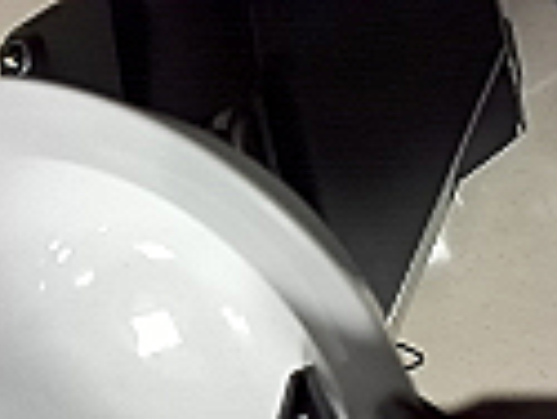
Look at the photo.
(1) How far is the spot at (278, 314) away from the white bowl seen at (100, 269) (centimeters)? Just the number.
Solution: 6.9
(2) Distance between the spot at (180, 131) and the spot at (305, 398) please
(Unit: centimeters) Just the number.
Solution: 7.7
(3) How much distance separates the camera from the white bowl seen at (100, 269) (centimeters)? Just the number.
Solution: 14.8
